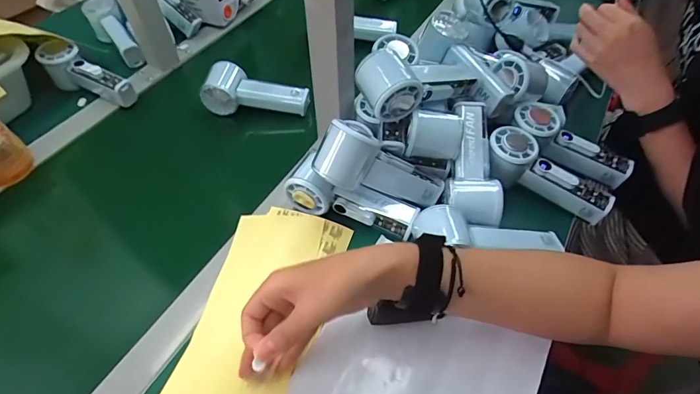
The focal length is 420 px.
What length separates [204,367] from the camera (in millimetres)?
389

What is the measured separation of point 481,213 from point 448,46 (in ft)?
0.743

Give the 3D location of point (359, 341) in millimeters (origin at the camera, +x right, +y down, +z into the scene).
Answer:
(9, 135, 389)

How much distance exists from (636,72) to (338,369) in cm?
47.6

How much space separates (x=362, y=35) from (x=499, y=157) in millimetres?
360

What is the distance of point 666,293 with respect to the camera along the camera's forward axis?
1.030ft

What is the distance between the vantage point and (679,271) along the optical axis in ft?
1.040

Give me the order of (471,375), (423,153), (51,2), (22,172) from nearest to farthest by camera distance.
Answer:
(471,375) < (423,153) < (22,172) < (51,2)

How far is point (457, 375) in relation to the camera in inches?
14.84

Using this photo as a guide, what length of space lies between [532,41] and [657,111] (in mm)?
205

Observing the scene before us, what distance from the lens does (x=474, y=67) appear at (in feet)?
1.697

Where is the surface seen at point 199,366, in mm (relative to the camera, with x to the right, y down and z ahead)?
(-141, 158, 389)

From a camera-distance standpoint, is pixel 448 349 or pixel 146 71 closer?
pixel 448 349

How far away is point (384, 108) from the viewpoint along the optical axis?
44.3 cm

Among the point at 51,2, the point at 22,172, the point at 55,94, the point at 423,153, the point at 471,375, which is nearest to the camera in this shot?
the point at 471,375

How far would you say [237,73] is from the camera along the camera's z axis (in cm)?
60.5

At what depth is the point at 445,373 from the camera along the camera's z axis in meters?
0.379

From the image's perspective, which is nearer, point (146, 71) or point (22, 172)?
point (22, 172)

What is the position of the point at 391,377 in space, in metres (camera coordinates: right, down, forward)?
(0.037, 0.163, 0.376)

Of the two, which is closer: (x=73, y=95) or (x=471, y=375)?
(x=471, y=375)

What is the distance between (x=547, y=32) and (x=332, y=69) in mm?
401

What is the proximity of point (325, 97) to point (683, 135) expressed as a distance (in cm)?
45.1

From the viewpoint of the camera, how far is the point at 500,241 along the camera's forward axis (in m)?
0.437
